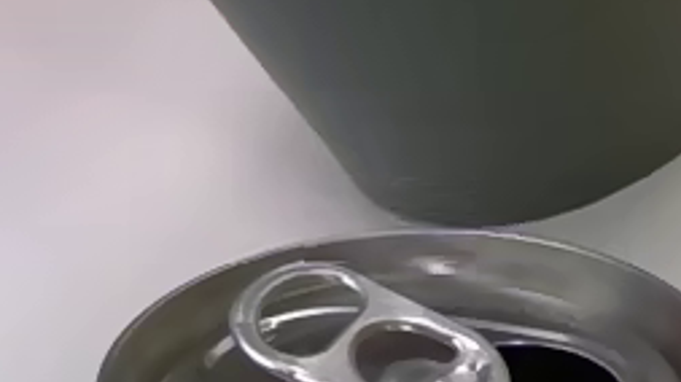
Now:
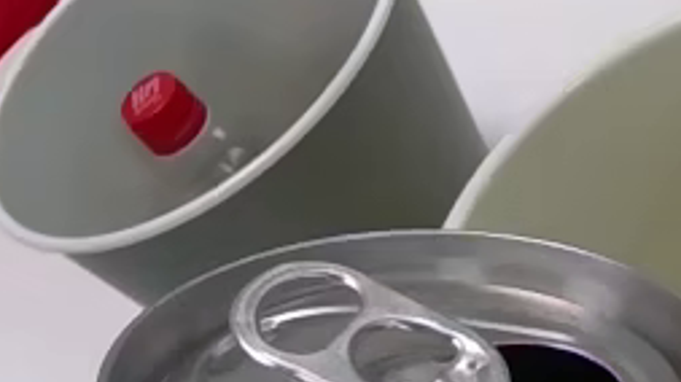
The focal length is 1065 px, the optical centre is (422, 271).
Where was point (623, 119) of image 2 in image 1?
out of view
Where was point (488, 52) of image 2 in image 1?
out of view
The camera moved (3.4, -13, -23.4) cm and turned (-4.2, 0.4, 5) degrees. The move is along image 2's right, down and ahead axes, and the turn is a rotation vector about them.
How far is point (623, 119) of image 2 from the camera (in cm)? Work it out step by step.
In image 1: out of view, so can't triangulate
Depth by eye ≈ 33.3 cm
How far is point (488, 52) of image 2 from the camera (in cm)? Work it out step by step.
In image 1: out of view, so can't triangulate
Depth by eye ≈ 69.9 cm
